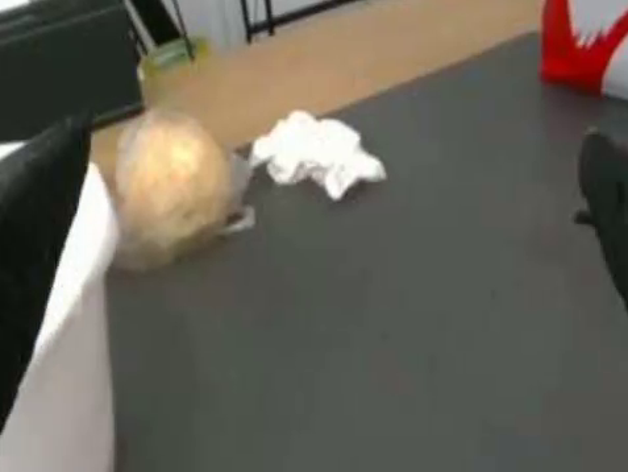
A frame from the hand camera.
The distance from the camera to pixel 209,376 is 32.6cm.
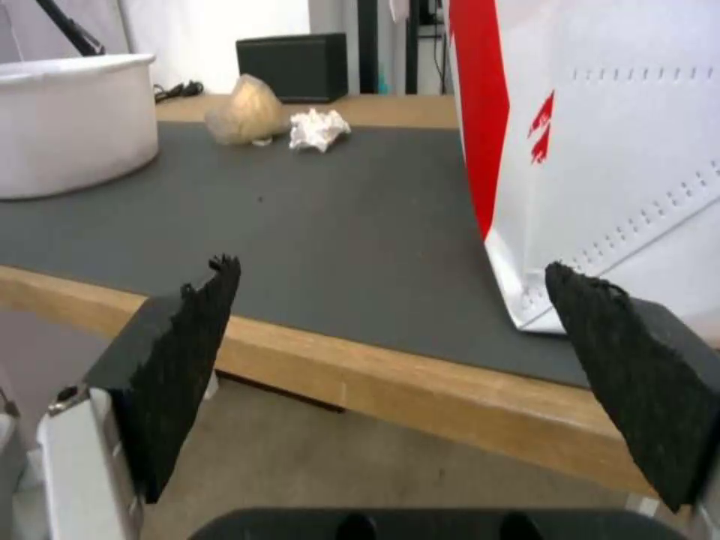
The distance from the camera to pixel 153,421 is 7.9cm.
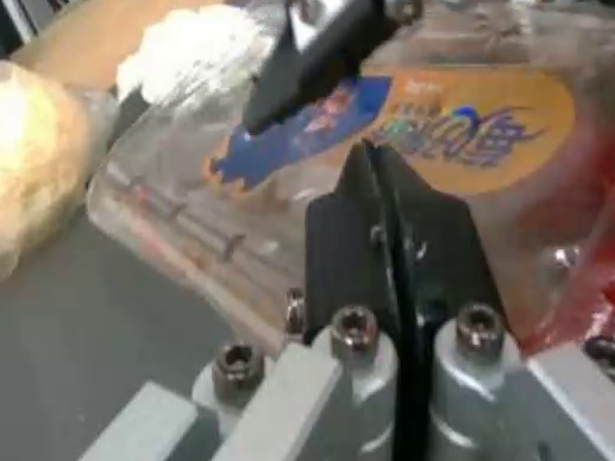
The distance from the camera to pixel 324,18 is 14.2cm.
